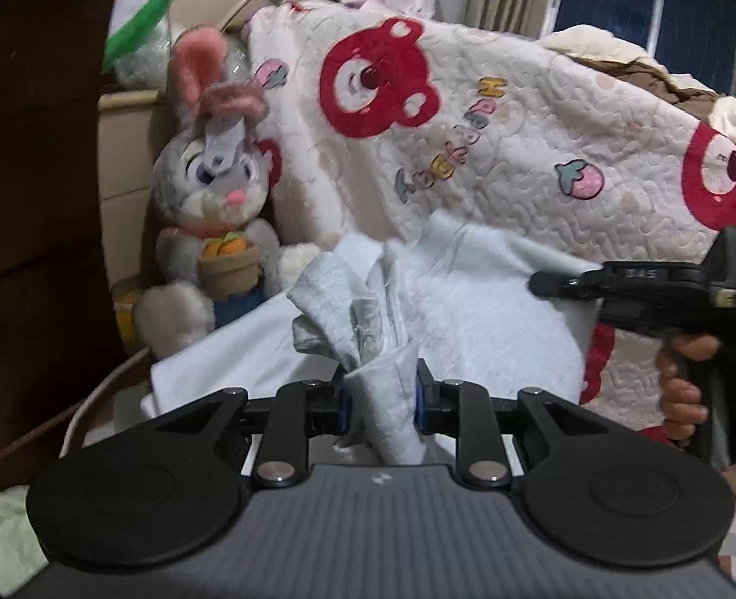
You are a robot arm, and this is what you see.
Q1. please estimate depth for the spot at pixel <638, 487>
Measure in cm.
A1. roughly 4.6 centimeters

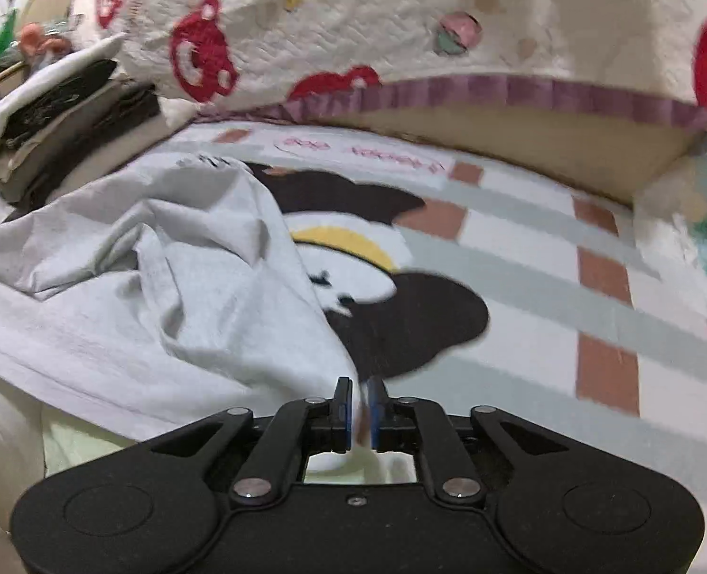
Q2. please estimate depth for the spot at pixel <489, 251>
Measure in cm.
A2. roughly 35.8 centimeters

